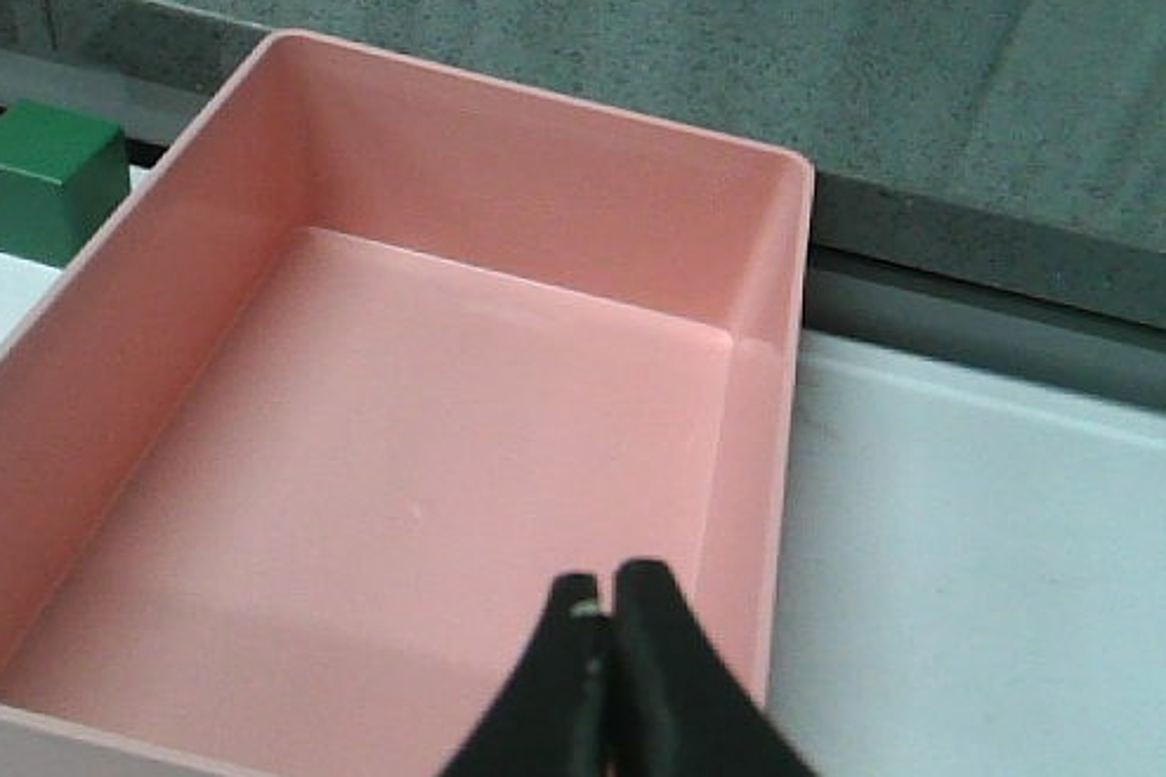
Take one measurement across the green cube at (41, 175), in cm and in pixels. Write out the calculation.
Real size: about 6.8 cm
Endpoints: (19, 256), (60, 108)
Size in the image = sqrt((60 - 19)^2 + (256 - 108)^2) = 154 px
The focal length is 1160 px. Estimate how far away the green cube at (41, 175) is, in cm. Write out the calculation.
Depth = focal length * real size / size in the image = 1160 * 6.8 / 154 = 51.2 cm
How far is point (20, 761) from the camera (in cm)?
28.8
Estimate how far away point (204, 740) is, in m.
0.370
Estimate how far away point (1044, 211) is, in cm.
51.2
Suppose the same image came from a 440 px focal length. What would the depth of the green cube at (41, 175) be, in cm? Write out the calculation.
Depth = focal length * real size / size in the image = 440 * 6.8 / 154 = 19.4 cm
